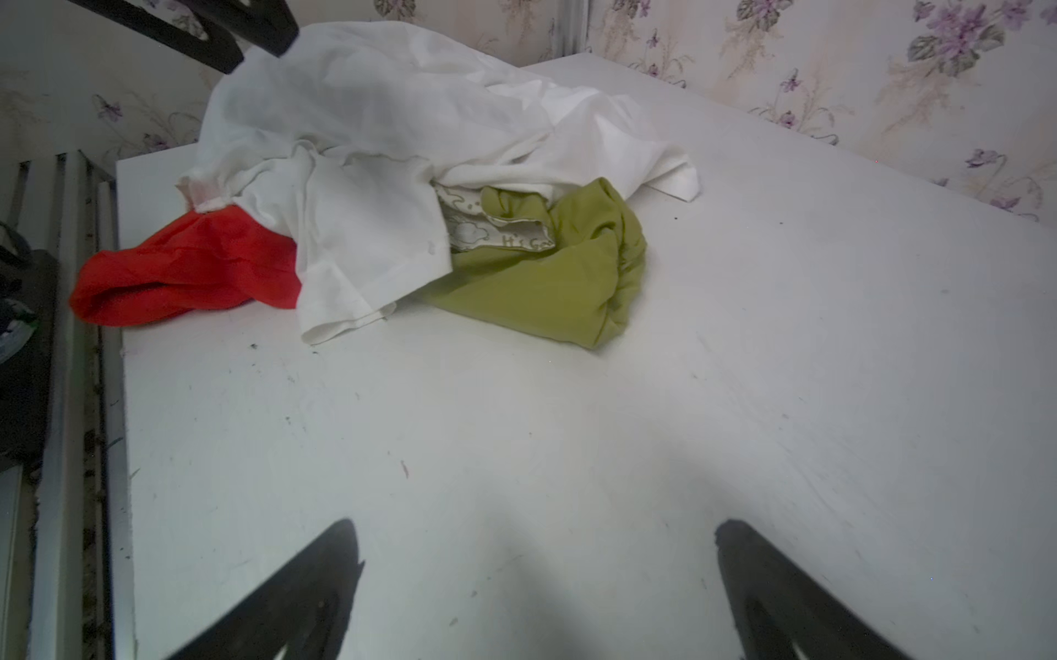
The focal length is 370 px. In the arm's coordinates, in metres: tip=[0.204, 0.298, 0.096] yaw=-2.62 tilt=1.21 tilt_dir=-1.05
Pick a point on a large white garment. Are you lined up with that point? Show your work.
Large white garment: at (383, 108)
Spot straight below the gripper: (530, 601)
Offset right in the image ~ -0.115 m
Offset up in the image ~ 0.286 m
Image right, in the arm's axes = (cos(yaw), sin(yaw)) = (cos(-2.62), sin(-2.62)) = (-0.867, -0.498)
Image up, in the arm's axes = (-sin(yaw), cos(yaw)) = (0.498, -0.867)
Move = offset right * image right + offset up * image up = -0.115 * (-0.867, -0.498) + 0.286 * (0.498, -0.867) = (0.242, -0.191) m
New position = tip + move = (0.204, 0.298) + (0.242, -0.191) = (0.446, 0.107) m
Length of the move = sqrt(0.242**2 + (-0.191)**2) = 0.308 m
Lined up (within 0.02 m)? 0.308 >= 0.02, so no
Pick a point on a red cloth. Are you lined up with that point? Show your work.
Red cloth: at (214, 262)
Spot straight below the gripper: (530, 601)
Offset right in the image ~ -0.211 m
Offset up in the image ~ 0.172 m
Image right, in the arm's axes = (cos(yaw), sin(yaw)) = (cos(-2.62), sin(-2.62)) = (-0.867, -0.498)
Image up, in the arm's axes = (-sin(yaw), cos(yaw)) = (0.498, -0.867)
Move = offset right * image right + offset up * image up = -0.211 * (-0.867, -0.498) + 0.172 * (0.498, -0.867) = (0.269, -0.044) m
New position = tip + move = (0.204, 0.298) + (0.269, -0.044) = (0.473, 0.254) m
Length of the move = sqrt(0.269**2 + (-0.044)**2) = 0.273 m
Lined up (within 0.02 m)? 0.273 >= 0.02, so no
